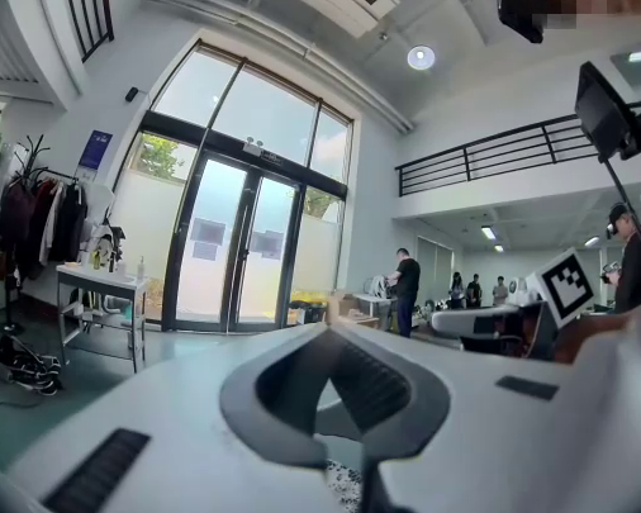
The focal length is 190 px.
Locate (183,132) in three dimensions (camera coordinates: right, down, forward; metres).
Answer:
(-1.856, -1.579, 1.916)

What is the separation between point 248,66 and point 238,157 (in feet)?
6.128

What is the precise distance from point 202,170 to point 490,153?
4.642m

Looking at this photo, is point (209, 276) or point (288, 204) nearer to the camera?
point (209, 276)

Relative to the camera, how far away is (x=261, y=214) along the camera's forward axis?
8.764ft

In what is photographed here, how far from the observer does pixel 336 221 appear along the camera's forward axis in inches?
134.74

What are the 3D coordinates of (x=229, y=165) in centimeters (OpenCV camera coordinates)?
(-128.5, -124.5, 235.9)

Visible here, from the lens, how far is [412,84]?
3.291 meters

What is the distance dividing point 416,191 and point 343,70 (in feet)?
9.159

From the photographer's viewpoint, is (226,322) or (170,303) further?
(226,322)

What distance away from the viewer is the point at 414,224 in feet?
14.402

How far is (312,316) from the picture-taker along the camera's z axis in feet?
9.161

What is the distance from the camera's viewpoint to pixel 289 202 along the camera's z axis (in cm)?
290.3

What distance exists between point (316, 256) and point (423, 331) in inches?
130.67

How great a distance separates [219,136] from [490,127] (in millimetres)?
4592

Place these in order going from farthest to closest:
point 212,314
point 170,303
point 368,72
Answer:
point 368,72, point 212,314, point 170,303

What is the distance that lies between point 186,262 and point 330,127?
3465 millimetres

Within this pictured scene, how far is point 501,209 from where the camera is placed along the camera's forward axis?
2740 millimetres

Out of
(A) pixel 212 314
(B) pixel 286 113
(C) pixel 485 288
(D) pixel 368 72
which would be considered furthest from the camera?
(C) pixel 485 288

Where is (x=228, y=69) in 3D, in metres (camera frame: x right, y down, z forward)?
(-1.582, -3.020, 2.111)

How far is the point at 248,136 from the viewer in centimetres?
247.5

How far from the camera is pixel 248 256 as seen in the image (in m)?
2.599

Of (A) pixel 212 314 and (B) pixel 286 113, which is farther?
(B) pixel 286 113
